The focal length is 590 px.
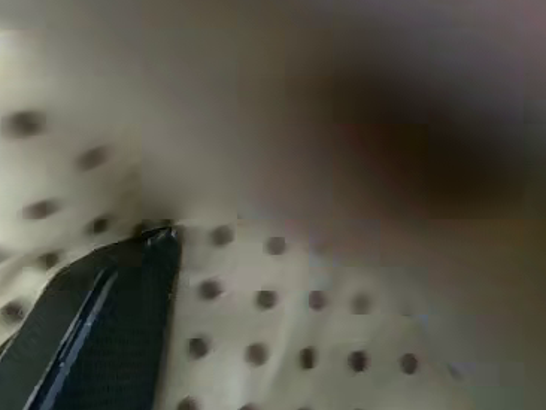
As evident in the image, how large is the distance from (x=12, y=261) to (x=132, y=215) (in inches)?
0.76

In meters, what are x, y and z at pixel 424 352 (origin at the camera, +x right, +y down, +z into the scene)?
(0.028, 0.027, 0.106)

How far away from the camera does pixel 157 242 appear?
0.096 m

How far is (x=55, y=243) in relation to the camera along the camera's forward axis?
9.6cm

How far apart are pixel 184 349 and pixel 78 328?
2.8 cm

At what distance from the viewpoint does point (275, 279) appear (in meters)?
0.104

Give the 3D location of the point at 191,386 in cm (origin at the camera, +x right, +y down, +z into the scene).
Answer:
(-1.3, 2.9, 9.7)

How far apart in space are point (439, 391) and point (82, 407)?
63 mm

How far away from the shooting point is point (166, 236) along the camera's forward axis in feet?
0.327

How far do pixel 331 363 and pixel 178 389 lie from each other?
0.026 metres

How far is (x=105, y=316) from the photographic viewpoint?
76mm

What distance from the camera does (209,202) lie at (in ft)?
0.342

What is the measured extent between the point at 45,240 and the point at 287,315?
4.1 cm

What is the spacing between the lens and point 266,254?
10.5cm

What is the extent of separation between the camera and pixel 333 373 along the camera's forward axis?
0.102 m

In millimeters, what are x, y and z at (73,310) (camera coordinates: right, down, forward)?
(-24, 13, 75)

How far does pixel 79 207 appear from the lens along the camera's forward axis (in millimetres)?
97
